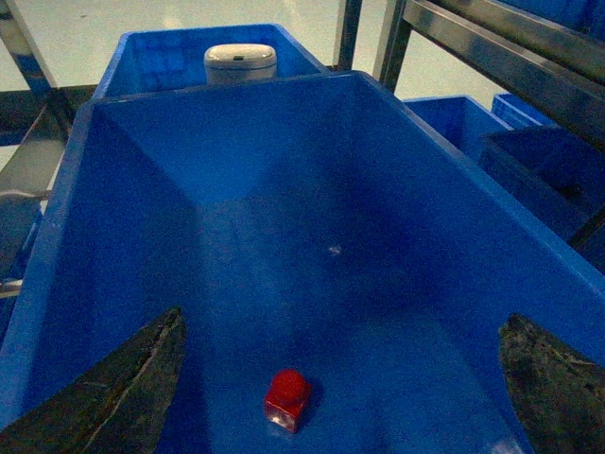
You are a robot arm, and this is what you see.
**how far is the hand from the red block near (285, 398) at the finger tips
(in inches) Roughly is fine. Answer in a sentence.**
Distance from the claw tips to the red block near (285, 398) is estimated at 9 in.

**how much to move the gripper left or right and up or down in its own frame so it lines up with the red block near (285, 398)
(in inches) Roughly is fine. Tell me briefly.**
It's 1 in to the left and 8 in down.

